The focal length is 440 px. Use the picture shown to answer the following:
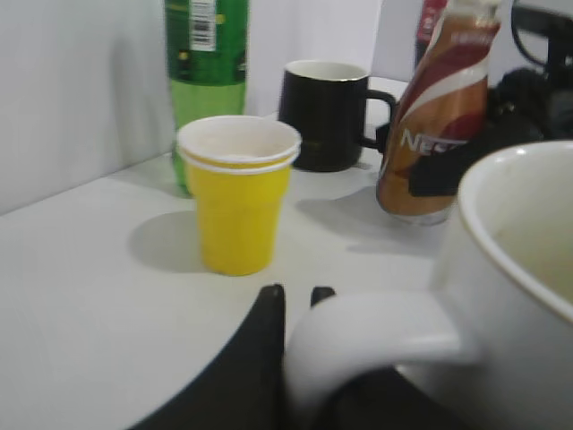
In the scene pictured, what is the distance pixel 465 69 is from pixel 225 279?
190 mm

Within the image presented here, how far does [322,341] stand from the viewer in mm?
70

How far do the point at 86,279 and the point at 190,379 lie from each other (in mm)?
99

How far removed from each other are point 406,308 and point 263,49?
48.0cm

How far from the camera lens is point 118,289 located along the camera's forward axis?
25.6cm

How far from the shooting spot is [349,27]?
2.183 feet

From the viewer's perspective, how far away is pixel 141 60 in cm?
37.3

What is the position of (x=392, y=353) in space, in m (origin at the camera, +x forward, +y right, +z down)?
(0.068, 0.016, 0.024)

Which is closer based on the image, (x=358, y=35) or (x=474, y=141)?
(x=474, y=141)

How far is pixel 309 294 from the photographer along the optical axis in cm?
26.2

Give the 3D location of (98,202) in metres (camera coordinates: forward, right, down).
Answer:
(0.338, -0.143, 0.002)

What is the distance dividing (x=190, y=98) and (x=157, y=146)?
0.114 meters

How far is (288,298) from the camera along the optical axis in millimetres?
258

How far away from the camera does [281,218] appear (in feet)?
1.106

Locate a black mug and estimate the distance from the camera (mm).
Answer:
[326,111], 390 mm

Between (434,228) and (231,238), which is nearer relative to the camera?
(231,238)

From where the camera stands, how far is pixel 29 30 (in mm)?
293

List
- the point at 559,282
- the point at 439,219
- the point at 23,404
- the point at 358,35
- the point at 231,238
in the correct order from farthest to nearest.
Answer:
the point at 358,35 → the point at 439,219 → the point at 231,238 → the point at 23,404 → the point at 559,282
